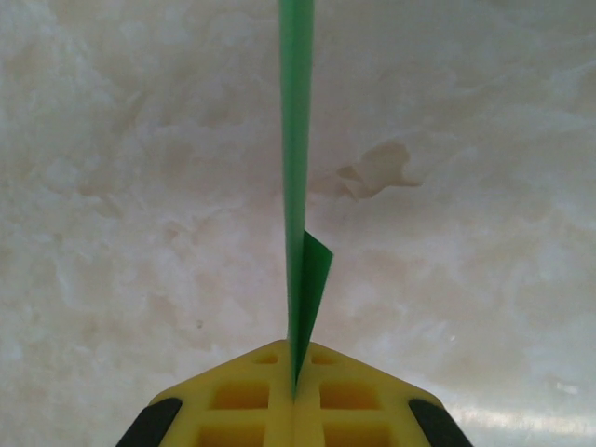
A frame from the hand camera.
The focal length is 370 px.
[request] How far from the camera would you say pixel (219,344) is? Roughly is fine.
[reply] That's 25 centimetres.
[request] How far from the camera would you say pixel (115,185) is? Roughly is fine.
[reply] That's 28 centimetres.
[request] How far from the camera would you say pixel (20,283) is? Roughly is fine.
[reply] That's 33 centimetres.
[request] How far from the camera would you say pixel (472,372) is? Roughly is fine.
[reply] That's 19 centimetres.
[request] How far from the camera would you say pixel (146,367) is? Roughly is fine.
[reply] That's 27 centimetres.
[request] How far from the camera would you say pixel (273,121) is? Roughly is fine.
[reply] That's 23 centimetres.
